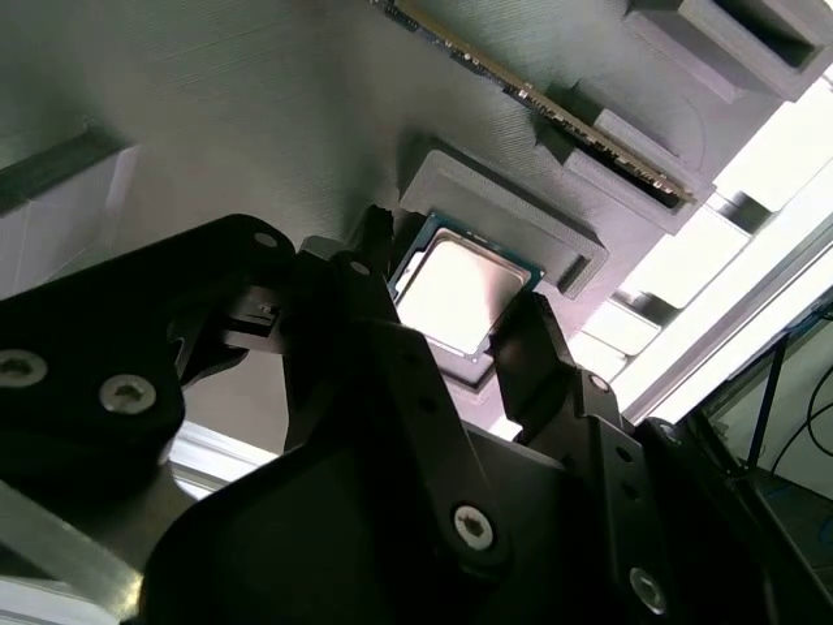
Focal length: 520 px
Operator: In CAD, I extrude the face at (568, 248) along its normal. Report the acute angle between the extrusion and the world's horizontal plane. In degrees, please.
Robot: 84°.
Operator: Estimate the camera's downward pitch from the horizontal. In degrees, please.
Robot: 56°.
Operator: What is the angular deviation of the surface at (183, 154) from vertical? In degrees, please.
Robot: 90°.
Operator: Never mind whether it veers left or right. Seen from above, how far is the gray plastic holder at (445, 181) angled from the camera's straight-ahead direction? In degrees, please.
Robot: 56°.
